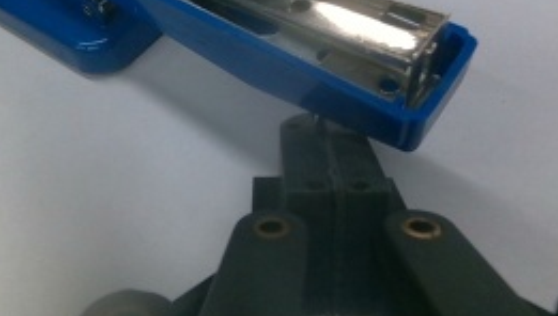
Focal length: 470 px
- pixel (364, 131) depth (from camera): 0.077m
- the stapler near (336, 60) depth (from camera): 0.088m
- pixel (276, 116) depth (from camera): 0.124m
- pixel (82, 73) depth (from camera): 0.132m
